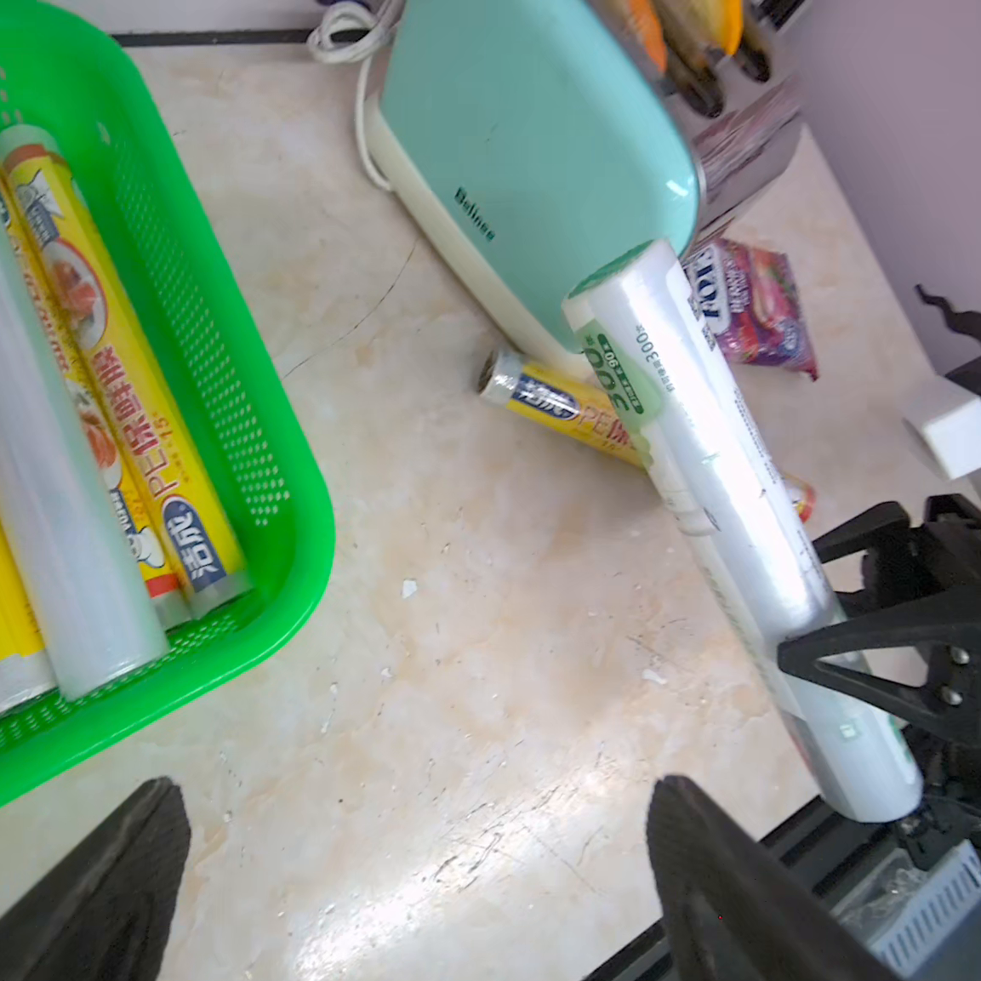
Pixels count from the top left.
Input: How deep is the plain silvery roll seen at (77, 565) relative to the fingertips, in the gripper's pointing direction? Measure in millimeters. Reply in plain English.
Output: The remaining forward travel before the fingers are even with the plain silvery roll seen at (77, 565) is 159 millimeters.
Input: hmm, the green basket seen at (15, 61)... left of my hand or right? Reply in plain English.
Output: The lateral correction needed for the green basket seen at (15, 61) is to the left.
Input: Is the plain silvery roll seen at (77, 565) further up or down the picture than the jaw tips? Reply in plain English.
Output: In the picture, the plain silvery roll seen at (77, 565) appears further up.
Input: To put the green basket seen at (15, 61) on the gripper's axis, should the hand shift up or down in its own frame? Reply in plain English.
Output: In the tool frame, pointing straight at the green basket seen at (15, 61) requires the gripper to move up.
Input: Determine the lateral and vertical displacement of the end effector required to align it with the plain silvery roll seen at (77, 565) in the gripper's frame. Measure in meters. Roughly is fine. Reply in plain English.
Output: Aligning the claw with the plain silvery roll seen at (77, 565) in the gripper's own frame takes 0.15 meters to the left and 0.06 meters down.
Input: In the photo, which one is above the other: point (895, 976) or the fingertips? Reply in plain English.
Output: The fingertips appear above point (895, 976) in the photo.
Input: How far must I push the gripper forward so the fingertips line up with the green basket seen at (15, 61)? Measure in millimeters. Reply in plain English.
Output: In the pointing direction, the distance still to close between the jaws and the green basket seen at (15, 61) is 339 millimeters.
